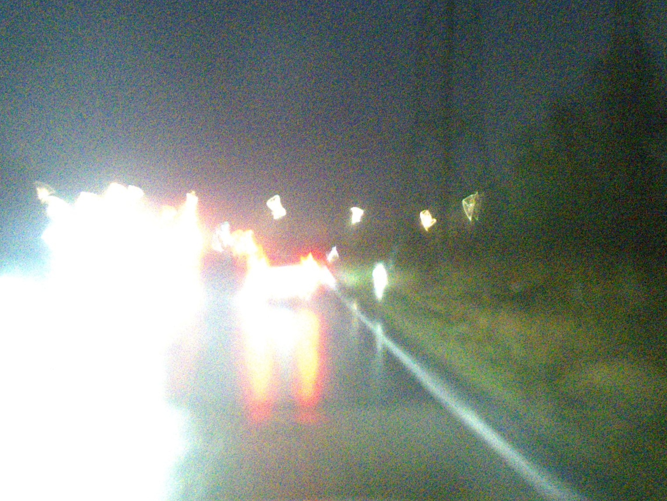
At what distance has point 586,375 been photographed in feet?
29.9

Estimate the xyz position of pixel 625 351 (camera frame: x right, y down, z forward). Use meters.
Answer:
(4.53, 1.50, 11.19)

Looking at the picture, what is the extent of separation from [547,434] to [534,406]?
86cm

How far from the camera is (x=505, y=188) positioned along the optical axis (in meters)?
29.8

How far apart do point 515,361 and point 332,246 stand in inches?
1782

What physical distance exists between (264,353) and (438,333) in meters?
6.02

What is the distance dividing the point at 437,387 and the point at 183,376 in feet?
9.87

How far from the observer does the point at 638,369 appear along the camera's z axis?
29.5 feet

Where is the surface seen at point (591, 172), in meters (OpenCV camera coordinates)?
(6.93, -2.00, 19.26)

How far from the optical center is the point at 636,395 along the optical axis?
26.9ft

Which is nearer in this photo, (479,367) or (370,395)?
(370,395)

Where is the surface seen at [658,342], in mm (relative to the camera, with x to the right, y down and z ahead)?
(5443, 1467, 12068)

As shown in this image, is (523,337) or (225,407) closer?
(225,407)

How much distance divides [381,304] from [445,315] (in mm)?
3000

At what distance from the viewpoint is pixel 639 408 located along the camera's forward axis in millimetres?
7600

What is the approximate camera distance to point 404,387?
771cm

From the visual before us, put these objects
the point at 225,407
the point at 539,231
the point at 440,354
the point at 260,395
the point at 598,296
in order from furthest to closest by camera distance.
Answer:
the point at 539,231 > the point at 598,296 > the point at 440,354 > the point at 260,395 > the point at 225,407

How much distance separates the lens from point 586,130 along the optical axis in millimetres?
19515

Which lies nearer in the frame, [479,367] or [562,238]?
[479,367]

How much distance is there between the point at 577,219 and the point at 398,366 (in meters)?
11.3

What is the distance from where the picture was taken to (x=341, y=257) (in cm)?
5603

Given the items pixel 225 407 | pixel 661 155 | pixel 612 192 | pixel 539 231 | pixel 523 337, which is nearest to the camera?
pixel 225 407

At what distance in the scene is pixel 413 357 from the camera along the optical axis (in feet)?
34.2
